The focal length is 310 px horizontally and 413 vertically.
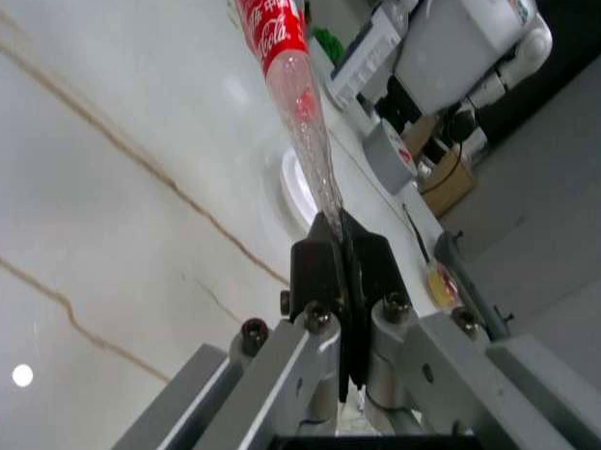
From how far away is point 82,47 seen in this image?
0.217m

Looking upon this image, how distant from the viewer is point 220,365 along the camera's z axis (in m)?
0.076

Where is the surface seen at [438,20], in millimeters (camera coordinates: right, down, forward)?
(318, -352, 716)

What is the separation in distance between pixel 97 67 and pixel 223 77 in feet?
0.441

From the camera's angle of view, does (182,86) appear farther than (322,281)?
Yes

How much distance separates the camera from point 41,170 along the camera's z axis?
16.4cm

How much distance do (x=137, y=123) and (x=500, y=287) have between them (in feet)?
4.235

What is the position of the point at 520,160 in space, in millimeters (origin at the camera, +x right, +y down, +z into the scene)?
(1154, -254, 1628)

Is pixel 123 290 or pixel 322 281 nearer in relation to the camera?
pixel 322 281

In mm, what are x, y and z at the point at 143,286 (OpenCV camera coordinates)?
(-89, 26, 176)

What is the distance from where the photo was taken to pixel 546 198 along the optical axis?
50.04 inches

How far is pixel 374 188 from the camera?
53.4 centimetres

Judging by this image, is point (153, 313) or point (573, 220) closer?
point (153, 313)

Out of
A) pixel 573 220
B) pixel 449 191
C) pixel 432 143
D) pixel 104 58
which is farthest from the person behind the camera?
pixel 449 191

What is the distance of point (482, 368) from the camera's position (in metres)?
0.067

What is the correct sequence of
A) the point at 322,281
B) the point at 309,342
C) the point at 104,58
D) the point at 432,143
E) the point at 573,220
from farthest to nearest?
the point at 573,220
the point at 432,143
the point at 104,58
the point at 322,281
the point at 309,342

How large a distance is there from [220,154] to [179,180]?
0.055 meters

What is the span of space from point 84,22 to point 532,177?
1723 mm

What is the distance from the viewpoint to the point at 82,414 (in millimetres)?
133

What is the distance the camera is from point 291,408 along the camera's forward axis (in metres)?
0.072

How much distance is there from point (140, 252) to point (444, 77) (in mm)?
756

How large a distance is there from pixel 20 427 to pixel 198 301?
0.301 feet

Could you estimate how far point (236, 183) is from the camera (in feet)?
0.894
